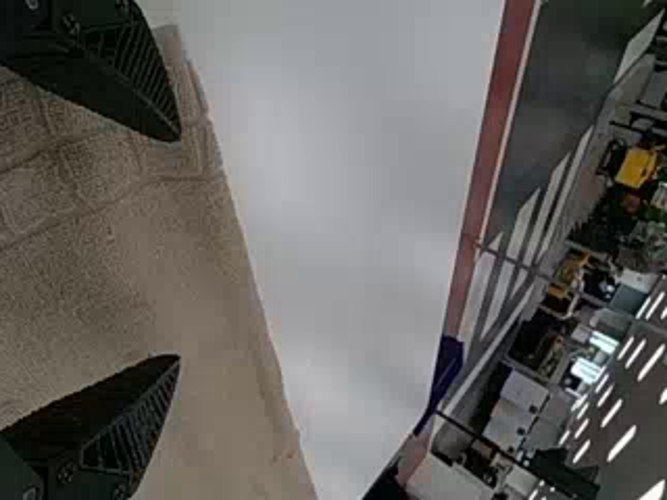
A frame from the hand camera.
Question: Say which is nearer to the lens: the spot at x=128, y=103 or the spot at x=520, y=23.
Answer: the spot at x=128, y=103

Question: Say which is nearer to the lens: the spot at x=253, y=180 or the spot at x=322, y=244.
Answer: the spot at x=253, y=180

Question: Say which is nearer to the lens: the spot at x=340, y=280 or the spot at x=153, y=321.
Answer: the spot at x=153, y=321

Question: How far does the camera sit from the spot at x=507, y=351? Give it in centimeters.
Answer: ~843.2 centimetres

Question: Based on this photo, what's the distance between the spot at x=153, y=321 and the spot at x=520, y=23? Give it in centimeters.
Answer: ~288.5 centimetres

